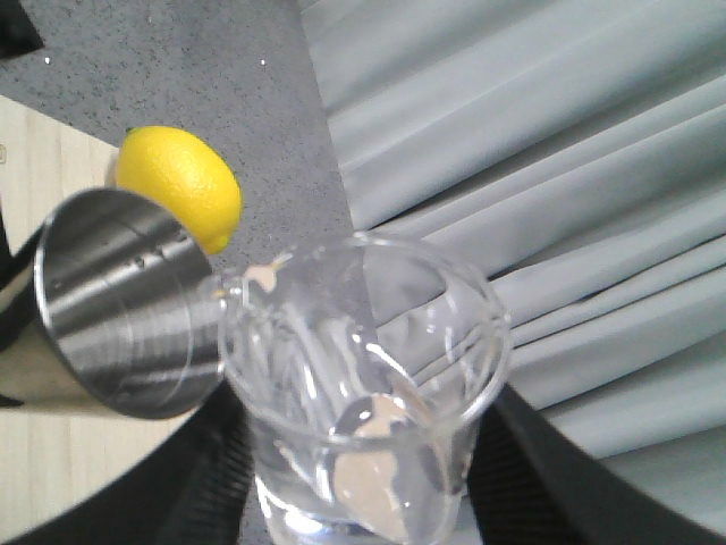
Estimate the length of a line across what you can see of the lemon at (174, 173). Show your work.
Actual size ≈ 8.2 cm
Endpoints: (126, 136), (237, 221)
Size in pixels = √((237 - 126)² + (221 - 136)²) = 140 px
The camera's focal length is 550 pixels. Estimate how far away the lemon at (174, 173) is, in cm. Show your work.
Depth = focal length × actual size / size in pixels = 550 × 8.2 / 140 = 32.2 cm
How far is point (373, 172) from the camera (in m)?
0.73
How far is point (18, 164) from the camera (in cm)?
29.8
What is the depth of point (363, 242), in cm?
11.2
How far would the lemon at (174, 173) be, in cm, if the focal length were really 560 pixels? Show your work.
Depth = focal length × actual size / size in pixels = 560 × 8.2 / 140 = 32.8 cm
